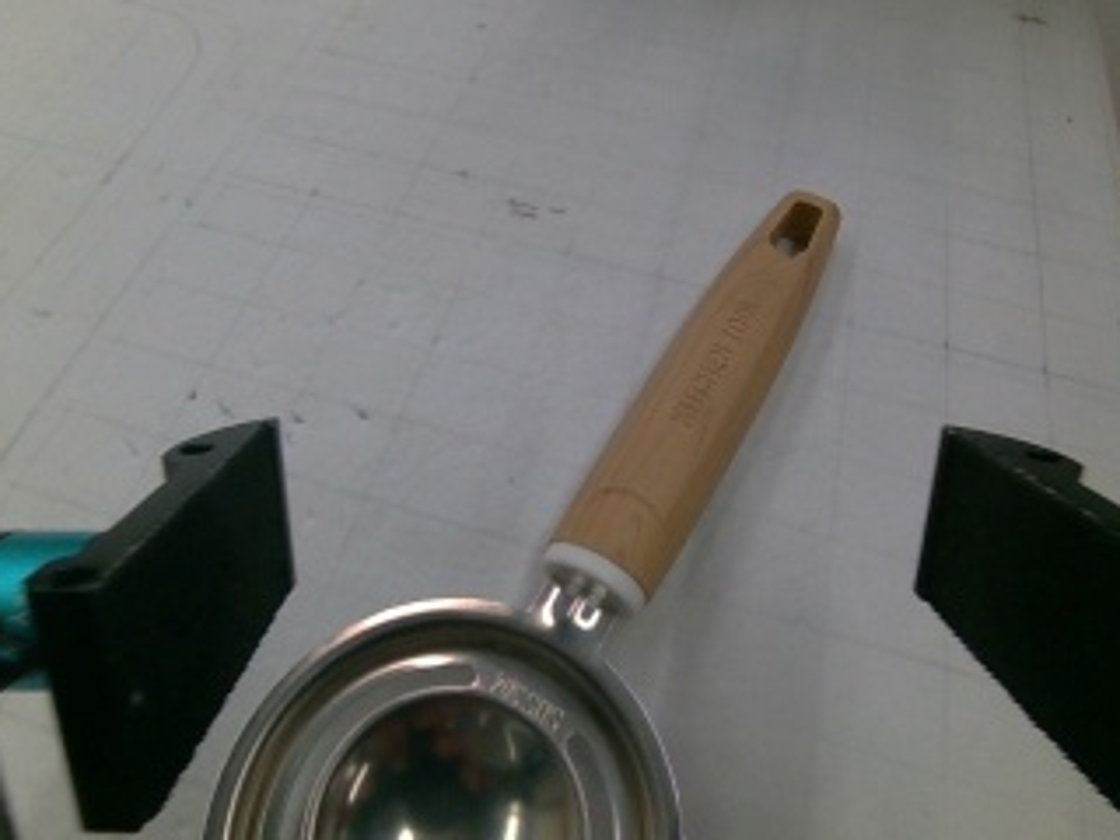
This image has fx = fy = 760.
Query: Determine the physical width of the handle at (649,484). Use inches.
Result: 0.9
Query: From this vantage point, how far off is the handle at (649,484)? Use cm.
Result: 14.2
